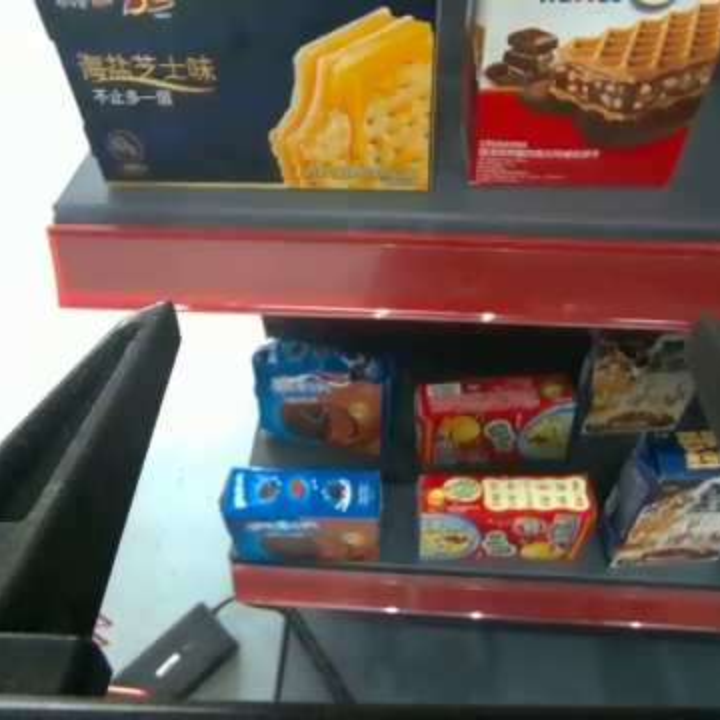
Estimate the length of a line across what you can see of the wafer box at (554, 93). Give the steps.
Real size ≈ 9.6 cm
Edges: (471, 93), (705, 93)
Size in pixels = 705 − 471 = 234 px
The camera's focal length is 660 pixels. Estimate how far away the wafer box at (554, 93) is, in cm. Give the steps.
Depth = focal length × real size / size in pixels = 660 × 9.6 / 234 = 27.1 cm
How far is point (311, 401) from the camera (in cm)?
62.9
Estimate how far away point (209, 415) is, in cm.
131.1
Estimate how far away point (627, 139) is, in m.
0.28
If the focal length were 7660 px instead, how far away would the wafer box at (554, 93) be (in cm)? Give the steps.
Depth = focal length × real size / size in pixels = 7660 × 9.6 / 234 = 314.3 cm
